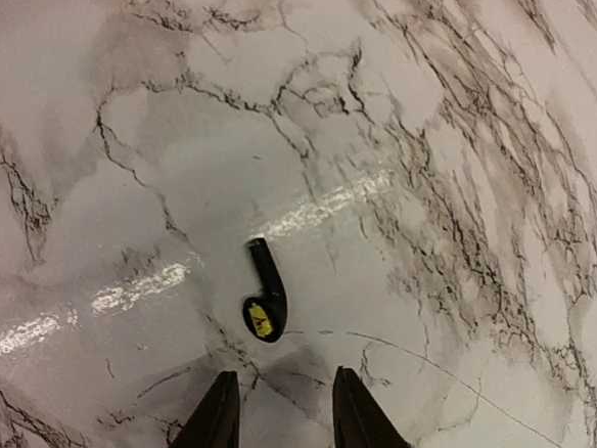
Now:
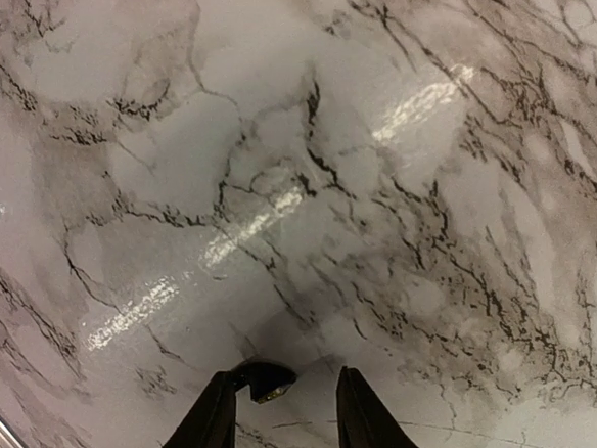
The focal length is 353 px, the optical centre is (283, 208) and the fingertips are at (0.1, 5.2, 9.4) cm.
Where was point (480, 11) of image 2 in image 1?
[458, 47]
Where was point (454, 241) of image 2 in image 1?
[433, 173]
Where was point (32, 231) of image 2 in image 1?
[64, 84]
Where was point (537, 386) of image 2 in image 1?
[489, 324]
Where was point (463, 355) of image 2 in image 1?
[436, 273]
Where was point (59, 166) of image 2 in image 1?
[132, 37]
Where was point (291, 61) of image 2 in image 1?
[347, 32]
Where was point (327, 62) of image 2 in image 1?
[369, 41]
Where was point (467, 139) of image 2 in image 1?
[444, 111]
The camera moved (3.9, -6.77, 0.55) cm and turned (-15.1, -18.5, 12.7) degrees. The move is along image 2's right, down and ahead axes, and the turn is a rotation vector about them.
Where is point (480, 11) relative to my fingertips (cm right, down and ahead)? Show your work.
Same point in image 1: (458, 47)
Lens distortion: too large to triangulate
Depth by eye ≈ 7.5 cm
Right of the camera ≈ 5.3 cm
Down from the camera ≈ -5.3 cm
From the fingertips = (right, down, depth) - fingertips = (5.3, -5.3, 7.5) - (0.1, 5.2, 9.4) = (5.2, -10.5, -1.9) cm
Would the fingertips close on that exact spot? no
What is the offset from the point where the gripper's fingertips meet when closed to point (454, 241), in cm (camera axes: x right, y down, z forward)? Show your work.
Same point in image 1: (433, 173)
Lens distortion: significant, but it mostly cancels in the depth
With the camera's turn undone = (433, 173) rotated by (15.1, 18.5, -12.7) degrees = (589, -7)
Disparity in y = -7 - 241 = -248 px
Pixels from centre = -7 - 208 = -215 px
Depth = (focal length · move down - pixels from centre · move ahead) / disparity = (353 · (-6.77) - (-215) · 0.55) / (-248) = (-2389.81 - (-118.25)) / (-248) = -2271.56 / (-248) = 9.2 cm
Right of the camera ≈ 4.8 cm
Down from the camera ≈ 1.0 cm
From the fingertips = (right, down, depth) - fingertips = (4.8, 1.0, 9.2) - (0.1, 5.2, 9.4) = (4.7, -4.2, -0.2) cm
Would the fingertips close on that exact spot? no
